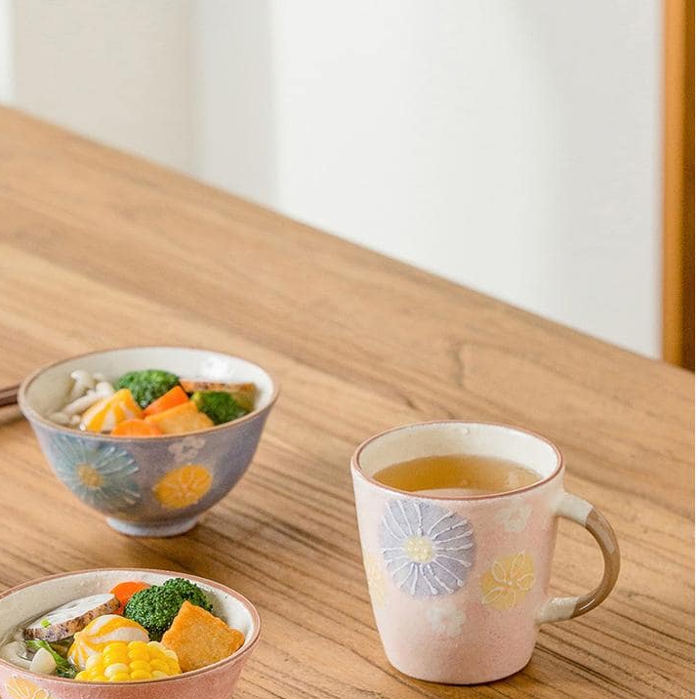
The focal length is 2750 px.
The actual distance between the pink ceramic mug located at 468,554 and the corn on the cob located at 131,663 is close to 0.16 m.
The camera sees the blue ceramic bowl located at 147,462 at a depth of 1.25 m.
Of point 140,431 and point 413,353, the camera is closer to point 140,431.
